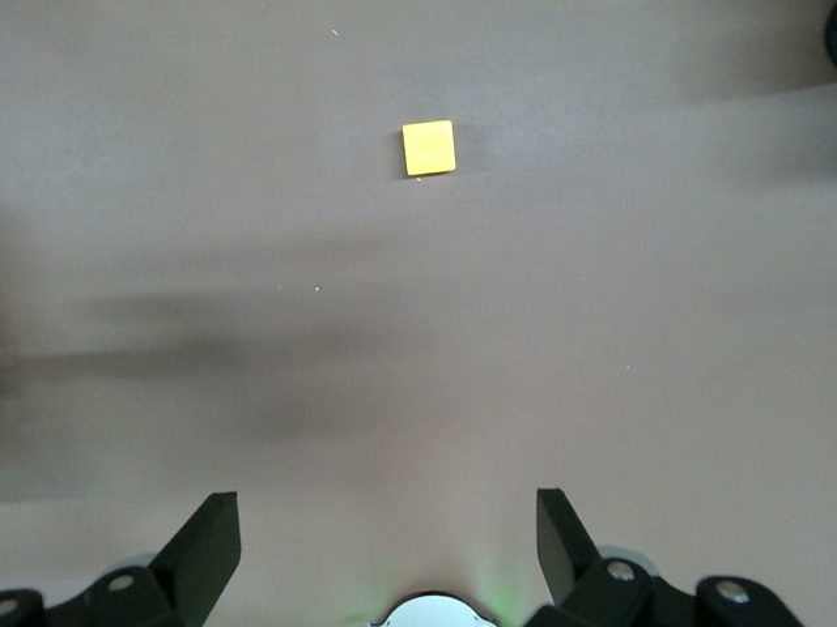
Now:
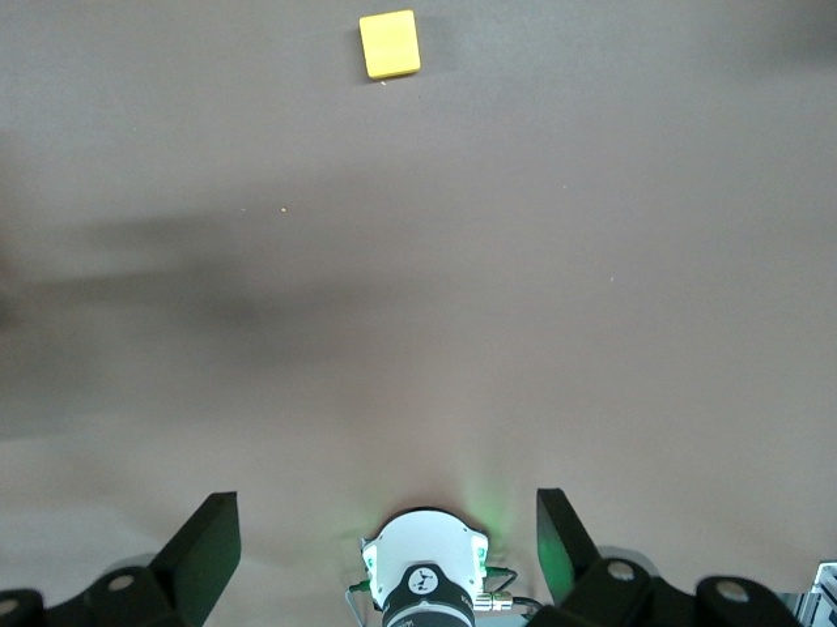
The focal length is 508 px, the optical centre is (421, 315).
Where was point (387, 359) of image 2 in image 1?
[406, 436]
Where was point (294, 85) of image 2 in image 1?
[338, 177]
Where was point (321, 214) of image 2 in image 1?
[352, 294]
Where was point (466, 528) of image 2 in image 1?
[476, 616]
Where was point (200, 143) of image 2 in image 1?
[246, 224]
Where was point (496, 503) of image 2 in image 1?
[507, 591]
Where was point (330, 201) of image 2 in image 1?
[362, 283]
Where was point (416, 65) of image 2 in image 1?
[452, 167]
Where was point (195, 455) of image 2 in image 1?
hidden
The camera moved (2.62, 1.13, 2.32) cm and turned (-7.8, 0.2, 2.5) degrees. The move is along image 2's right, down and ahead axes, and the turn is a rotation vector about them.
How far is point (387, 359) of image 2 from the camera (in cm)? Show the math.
In image 1: (406, 436)
Lens distortion: small
Without the rotation = (406, 436) rotated by (7.8, -0.2, -2.5) degrees = (408, 365)
Disparity in x = 408 - 387 = 21 px
Pixels from centre = 408 - 421 = -13 px
Depth = (focal length * move right - pixels from centre * move ahead) / disparity = (508 * 2.62 - (-13) * 2.32) / 21 = (1330.96 - (-30.16)) / 21 = 1361.12 / 21 = 64.8 cm
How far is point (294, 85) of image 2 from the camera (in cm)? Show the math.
In image 1: (338, 177)
Lens distortion: small
Without the rotation = (338, 177) rotated by (7.8, -0.2, -2.5) degrees = (324, 103)
Disparity in x = 324 - 294 = 30 px
Pixels from centre = 324 - 421 = -97 px
Depth = (focal length * move right - pixels from centre * move ahead) / disparity = (508 * 2.62 - (-97) * 2.32) / 30 = (1330.96 - (-225.04)) / 30 = 1556 / 30 = 51.9 cm
